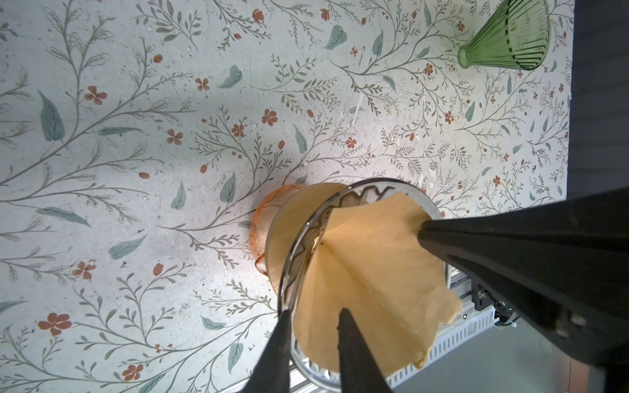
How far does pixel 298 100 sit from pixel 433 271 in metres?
0.206

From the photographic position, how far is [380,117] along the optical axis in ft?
0.966

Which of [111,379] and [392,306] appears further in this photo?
[111,379]

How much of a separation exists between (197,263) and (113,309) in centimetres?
7.7

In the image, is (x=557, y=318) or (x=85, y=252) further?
(x=85, y=252)

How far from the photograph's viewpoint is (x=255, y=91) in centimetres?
23.2

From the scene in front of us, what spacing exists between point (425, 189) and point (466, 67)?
0.189 m

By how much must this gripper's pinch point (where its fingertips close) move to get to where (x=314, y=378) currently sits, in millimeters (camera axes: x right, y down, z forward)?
(1, 34, 16)

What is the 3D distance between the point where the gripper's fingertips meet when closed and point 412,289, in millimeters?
80

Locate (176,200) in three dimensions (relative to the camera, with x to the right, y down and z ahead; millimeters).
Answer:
(-134, 4, 214)

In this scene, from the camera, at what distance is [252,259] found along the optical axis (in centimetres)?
24.8

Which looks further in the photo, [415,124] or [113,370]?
[415,124]

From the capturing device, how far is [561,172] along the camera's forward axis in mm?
488

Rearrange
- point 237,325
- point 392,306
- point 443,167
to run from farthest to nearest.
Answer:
point 443,167
point 237,325
point 392,306

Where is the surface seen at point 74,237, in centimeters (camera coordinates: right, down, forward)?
(-20.5, 3.2, 18.8)

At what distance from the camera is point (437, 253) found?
0.421 ft

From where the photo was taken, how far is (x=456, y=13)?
1.075ft

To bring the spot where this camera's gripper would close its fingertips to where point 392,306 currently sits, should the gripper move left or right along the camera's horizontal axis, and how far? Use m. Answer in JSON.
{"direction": "right", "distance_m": 0.052}

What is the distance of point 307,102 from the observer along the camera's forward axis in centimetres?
25.5

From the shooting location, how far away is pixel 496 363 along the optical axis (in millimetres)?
464

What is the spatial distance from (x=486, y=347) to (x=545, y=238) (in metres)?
0.514

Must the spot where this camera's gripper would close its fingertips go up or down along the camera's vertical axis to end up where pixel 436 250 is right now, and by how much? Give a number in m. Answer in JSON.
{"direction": "up", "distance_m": 0.022}

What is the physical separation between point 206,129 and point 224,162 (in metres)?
0.034

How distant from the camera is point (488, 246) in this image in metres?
0.098

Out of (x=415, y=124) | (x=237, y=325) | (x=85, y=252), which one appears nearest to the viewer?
(x=85, y=252)

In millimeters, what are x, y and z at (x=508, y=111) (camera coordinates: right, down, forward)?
(349, -144, 396)

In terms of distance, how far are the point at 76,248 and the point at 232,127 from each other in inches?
6.55
